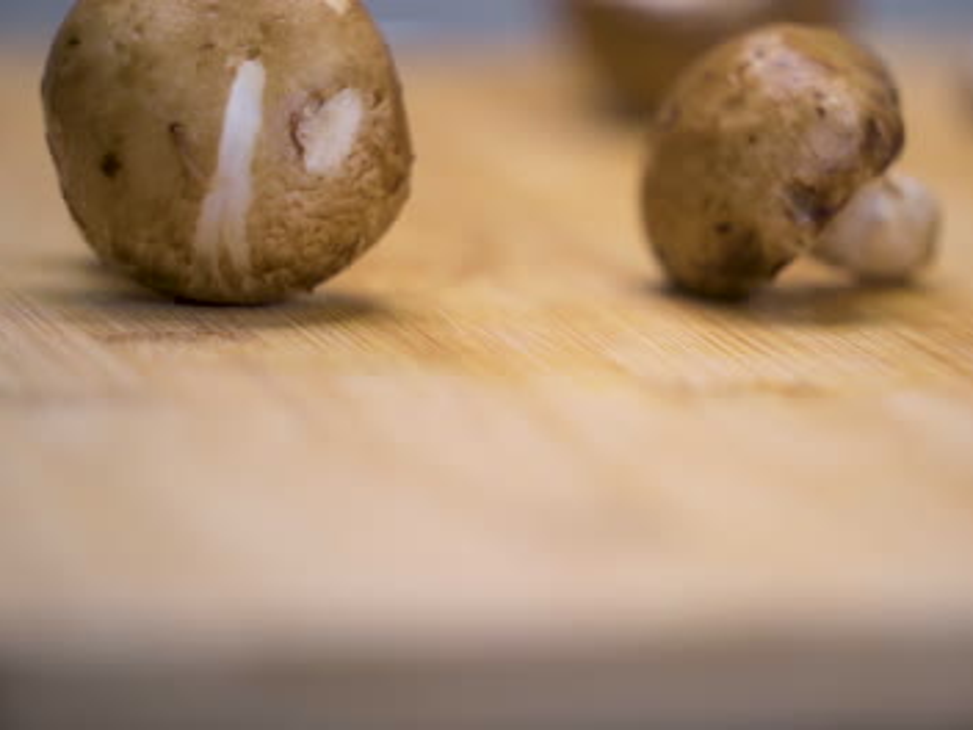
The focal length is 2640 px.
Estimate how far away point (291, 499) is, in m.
0.28
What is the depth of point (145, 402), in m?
0.31
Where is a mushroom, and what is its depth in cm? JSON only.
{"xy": [783, 167], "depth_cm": 34.9}
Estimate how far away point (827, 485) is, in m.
0.29
